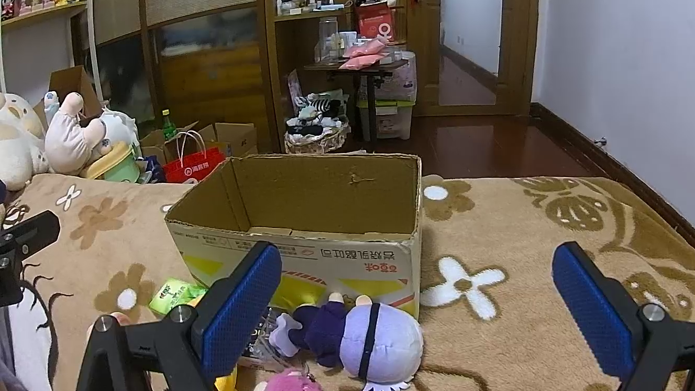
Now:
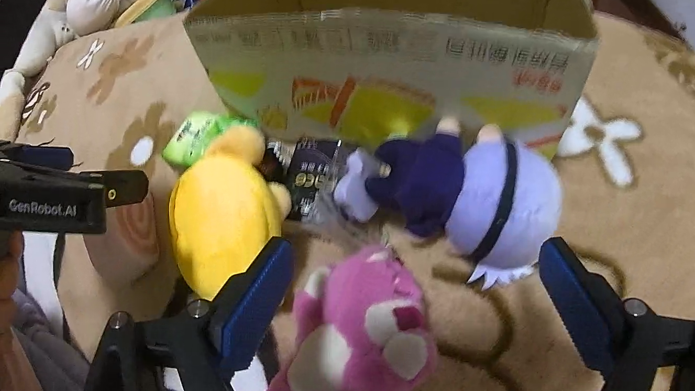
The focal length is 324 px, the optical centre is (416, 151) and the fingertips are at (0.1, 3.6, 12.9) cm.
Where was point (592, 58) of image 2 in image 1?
[409, 248]
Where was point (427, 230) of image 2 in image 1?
[330, 363]
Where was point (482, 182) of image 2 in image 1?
[354, 330]
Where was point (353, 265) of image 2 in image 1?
[279, 379]
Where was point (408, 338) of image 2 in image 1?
out of view
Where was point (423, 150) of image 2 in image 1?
[319, 312]
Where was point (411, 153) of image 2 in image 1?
[311, 314]
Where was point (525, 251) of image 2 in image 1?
[392, 371]
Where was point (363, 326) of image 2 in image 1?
out of view
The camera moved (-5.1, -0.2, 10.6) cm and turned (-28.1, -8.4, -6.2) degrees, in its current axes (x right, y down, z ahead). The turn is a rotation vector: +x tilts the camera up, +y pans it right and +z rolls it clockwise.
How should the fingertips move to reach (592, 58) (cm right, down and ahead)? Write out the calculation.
Same point in image 1: (409, 248)
Lens distortion: too large to triangulate
Depth ≈ 12.7 cm
Right of the camera ≈ 7.9 cm
Down from the camera ≈ -4.2 cm
Offset = (right, down, depth) − fingertips = (7.9, -4.2, 12.7) − (0.1, 3.6, 12.9) = (7.8, -7.8, -0.2) cm
If I closed now, would that point be between the fingertips? no
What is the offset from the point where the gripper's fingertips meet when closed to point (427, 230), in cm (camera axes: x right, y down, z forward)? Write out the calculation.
Same point in image 1: (330, 363)
Lens distortion: too large to triangulate
Depth ≈ 17.2 cm
Right of the camera = (x − centre x) × depth ÷ focal length = (427 − 416) × 17.2 ÷ 324 = 0.6 cm
Down from the camera = (y − centre y) × depth ÷ focal length = (230 − 151) × 17.2 ÷ 324 = 4.2 cm
Offset = (right, down, depth) − fingertips = (0.6, 4.2, 17.2) − (0.1, 3.6, 12.9) = (0.5, 0.6, 4.3) cm
If I closed now, would that point be between the fingertips? no
